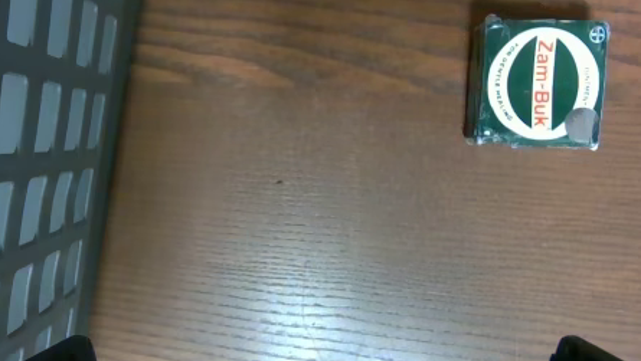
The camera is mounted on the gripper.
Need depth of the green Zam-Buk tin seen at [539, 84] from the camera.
0.236 metres.
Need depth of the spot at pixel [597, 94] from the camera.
0.234 metres.
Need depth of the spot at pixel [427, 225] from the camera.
0.267 metres.
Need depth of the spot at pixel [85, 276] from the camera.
0.265 metres.
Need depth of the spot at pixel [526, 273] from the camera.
0.265 metres.
